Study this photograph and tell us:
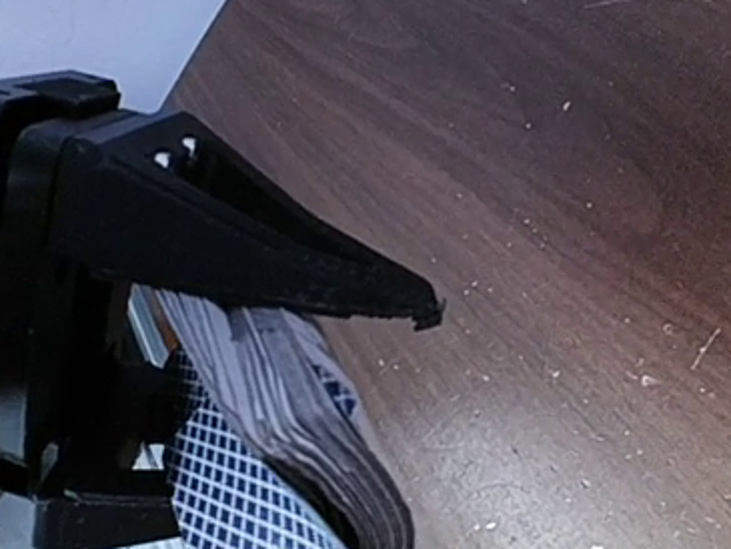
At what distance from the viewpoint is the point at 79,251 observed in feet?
0.362

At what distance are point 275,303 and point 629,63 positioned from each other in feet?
0.758

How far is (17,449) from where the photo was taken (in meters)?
0.122

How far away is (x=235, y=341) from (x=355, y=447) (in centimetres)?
3.2

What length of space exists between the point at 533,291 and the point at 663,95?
0.104m

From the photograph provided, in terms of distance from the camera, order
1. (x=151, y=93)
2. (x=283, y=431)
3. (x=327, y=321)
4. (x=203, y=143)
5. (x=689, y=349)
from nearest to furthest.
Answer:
1. (x=283, y=431)
2. (x=203, y=143)
3. (x=689, y=349)
4. (x=327, y=321)
5. (x=151, y=93)

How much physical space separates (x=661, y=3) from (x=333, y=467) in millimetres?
277

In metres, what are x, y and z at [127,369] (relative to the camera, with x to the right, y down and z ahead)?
(-0.062, 0.025, 0.169)

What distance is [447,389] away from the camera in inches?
12.29

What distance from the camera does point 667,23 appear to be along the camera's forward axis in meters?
0.272

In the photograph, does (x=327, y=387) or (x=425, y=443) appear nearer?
(x=327, y=387)

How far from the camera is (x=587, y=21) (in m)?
0.303

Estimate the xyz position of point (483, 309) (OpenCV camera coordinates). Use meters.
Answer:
(0.054, 0.016, 0.310)

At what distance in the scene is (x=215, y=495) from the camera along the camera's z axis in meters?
0.121

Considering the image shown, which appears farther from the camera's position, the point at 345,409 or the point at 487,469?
the point at 487,469

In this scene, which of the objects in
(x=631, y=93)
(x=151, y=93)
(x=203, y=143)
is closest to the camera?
(x=203, y=143)

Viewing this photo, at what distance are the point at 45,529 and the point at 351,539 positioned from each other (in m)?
0.079

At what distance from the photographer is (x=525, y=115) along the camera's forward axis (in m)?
0.317

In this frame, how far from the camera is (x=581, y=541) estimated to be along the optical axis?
24.9 cm

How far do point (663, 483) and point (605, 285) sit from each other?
8.5 cm

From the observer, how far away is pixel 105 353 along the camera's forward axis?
16.3 centimetres

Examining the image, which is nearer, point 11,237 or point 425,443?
point 11,237

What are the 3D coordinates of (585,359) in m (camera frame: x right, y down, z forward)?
(0.090, 0.036, 0.269)
